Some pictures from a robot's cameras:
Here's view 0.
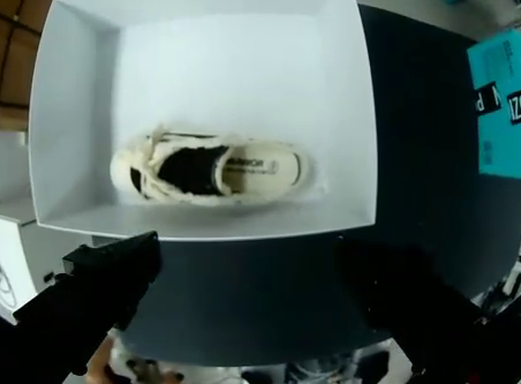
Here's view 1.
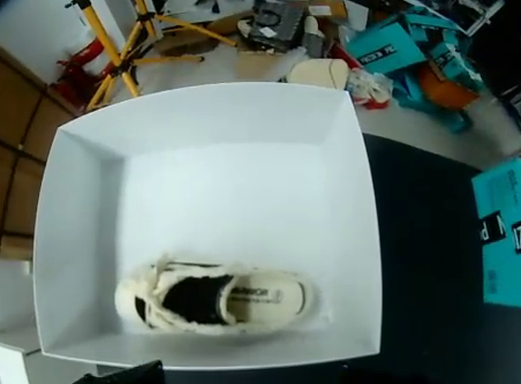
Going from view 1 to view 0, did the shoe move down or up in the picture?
Up
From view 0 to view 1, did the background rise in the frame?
No
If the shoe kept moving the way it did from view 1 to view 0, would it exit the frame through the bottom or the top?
The top
